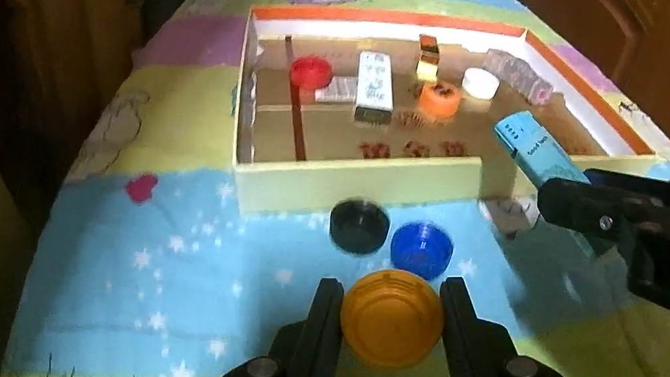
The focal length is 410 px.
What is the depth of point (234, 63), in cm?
31.6
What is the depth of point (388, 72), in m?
0.303
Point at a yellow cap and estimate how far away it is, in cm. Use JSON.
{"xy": [392, 326], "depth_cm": 10.7}
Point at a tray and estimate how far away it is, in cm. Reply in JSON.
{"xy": [359, 179], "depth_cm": 20.5}
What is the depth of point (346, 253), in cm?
19.8
